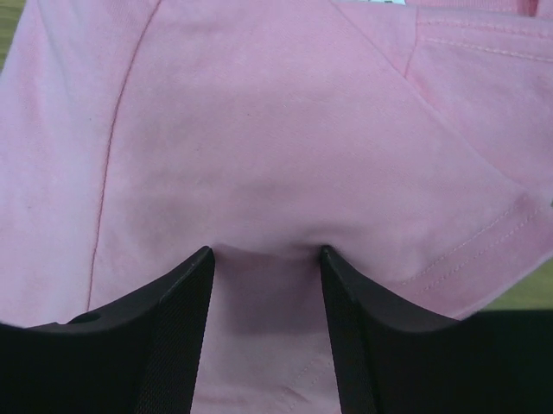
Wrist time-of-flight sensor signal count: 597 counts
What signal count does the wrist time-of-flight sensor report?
597 counts
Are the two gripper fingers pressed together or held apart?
The two gripper fingers are held apart.
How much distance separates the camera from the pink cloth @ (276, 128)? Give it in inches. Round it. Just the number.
6
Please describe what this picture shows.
The picture shows a close view of a pink fabric item with stitched seams lying on a surface, with two dark gripper fingers at the lower edge.
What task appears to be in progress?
The gripper appears to be handling or preparing to grasp a pink fabric item.
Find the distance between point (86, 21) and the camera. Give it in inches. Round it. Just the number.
6
